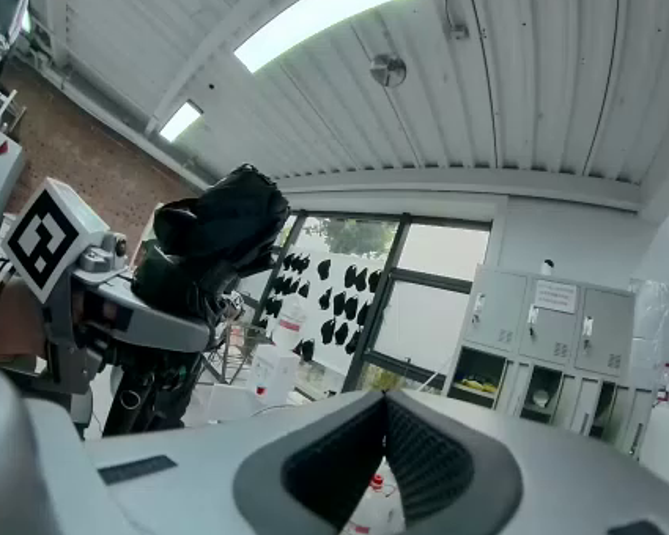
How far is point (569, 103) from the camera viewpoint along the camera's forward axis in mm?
860

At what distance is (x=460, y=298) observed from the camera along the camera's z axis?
187.8 centimetres

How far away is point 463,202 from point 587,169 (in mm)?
1098

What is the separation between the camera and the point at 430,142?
5.940 ft

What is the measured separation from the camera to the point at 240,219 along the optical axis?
192 mm

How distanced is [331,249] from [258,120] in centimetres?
173.0

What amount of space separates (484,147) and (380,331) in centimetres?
191.8

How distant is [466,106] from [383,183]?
1.109m

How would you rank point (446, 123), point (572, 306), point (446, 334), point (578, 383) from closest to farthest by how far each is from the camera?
point (578, 383) < point (572, 306) < point (446, 123) < point (446, 334)

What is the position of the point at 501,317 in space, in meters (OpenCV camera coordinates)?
(0.865, 0.264, 1.028)

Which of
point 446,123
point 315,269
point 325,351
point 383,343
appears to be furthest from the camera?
point 315,269

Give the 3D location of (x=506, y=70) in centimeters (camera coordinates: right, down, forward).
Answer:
(97.8, -124.2, 95.6)

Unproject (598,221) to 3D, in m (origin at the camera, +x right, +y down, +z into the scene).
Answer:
(1.982, -0.383, 1.105)

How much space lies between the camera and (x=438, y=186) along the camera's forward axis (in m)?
1.958

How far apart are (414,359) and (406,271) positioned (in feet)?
2.767

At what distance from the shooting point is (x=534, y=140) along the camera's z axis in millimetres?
1249

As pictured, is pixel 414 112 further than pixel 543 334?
Yes

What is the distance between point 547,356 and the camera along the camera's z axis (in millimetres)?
820

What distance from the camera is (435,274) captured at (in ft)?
6.893

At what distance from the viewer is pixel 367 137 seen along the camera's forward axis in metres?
2.086

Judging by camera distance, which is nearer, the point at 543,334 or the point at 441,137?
the point at 543,334

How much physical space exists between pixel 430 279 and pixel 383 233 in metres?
0.822

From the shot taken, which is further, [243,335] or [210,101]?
[243,335]
